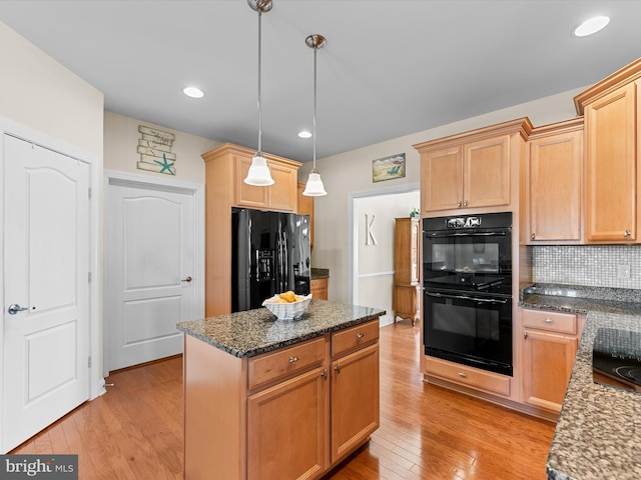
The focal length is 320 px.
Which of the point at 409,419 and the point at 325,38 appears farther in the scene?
the point at 409,419

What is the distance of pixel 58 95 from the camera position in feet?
7.86

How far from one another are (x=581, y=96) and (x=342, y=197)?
2.82 metres

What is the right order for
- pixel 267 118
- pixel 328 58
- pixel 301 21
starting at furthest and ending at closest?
pixel 267 118
pixel 328 58
pixel 301 21

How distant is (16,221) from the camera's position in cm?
209

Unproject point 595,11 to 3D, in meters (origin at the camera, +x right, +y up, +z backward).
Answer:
(1.57, 1.31, -1.83)

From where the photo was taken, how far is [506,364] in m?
2.56

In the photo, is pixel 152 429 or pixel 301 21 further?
pixel 152 429

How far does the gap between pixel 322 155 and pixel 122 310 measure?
3223 millimetres

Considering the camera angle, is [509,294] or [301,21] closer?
[301,21]

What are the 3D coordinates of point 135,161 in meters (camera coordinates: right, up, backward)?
(-1.94, 0.83, -3.35)

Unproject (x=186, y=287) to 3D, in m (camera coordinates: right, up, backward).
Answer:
(-1.58, -0.56, -3.78)

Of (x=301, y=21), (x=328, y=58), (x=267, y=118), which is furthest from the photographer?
(x=267, y=118)

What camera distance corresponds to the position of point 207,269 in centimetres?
379

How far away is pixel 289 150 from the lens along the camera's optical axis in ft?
14.8

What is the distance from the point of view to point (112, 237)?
10.8ft

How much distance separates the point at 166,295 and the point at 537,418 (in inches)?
146

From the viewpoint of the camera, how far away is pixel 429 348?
303cm

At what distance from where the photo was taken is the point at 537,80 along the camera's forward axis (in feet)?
8.46

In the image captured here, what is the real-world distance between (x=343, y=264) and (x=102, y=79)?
11.0 feet

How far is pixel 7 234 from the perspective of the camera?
2.03 meters

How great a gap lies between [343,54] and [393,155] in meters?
1.93

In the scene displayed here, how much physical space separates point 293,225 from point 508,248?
2223 millimetres
